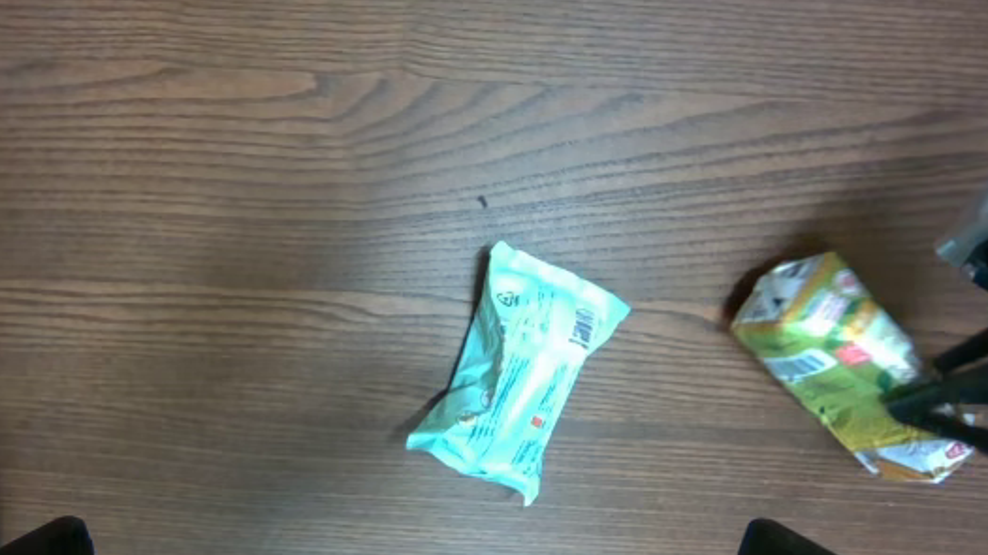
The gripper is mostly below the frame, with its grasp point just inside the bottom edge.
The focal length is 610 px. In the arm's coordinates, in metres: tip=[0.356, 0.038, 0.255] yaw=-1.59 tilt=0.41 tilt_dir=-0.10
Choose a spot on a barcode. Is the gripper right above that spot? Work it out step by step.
Barcode: pixel (813, 362)
Where the gripper would land: (388, 371)
Error right in the image ~ 0.223 m
Error up in the image ~ 0.011 m
Image right, in the arm's axes = (cos(yaw), sin(yaw)) = (cos(-1.59), sin(-1.59)) = (-0.019, -1.000)
Image up, in the arm's axes = (-sin(yaw), cos(yaw)) = (1.000, -0.019)
Move = error right * image right + error up * image up = 0.223 * (-0.019, -1.000) + 0.011 * (1.000, -0.019) = (0.007, -0.223) m
New position = tip + move = (0.356, 0.038) + (0.007, -0.223) = (0.363, -0.185) m
Length of the move = sqrt(0.007**2 + (-0.223)**2) = 0.223 m
Lined up (within 0.02 m)? 0.223 >= 0.02, so no
